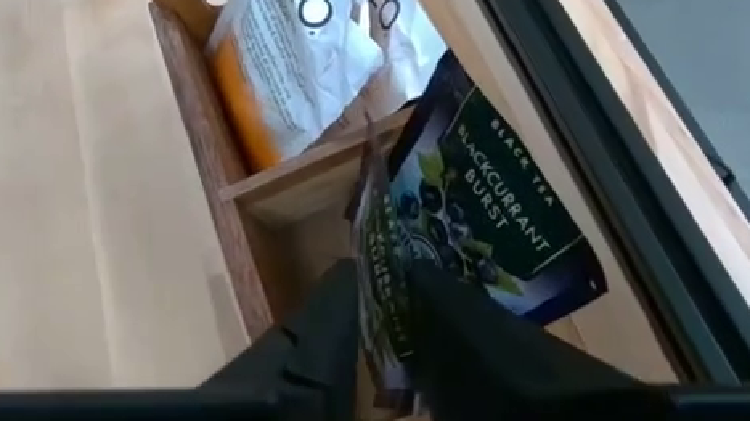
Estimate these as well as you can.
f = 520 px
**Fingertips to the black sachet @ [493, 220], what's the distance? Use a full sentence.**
The straight-line distance between the gripper tips and the black sachet @ [493, 220] is 0.028 m.

